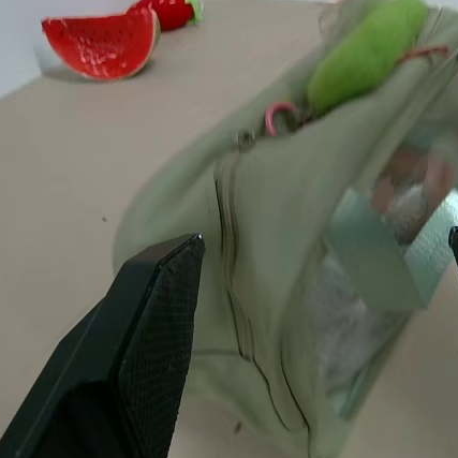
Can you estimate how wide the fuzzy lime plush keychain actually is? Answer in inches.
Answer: 0.9 inches.
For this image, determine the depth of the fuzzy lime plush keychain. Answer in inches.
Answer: 6.3 inches.
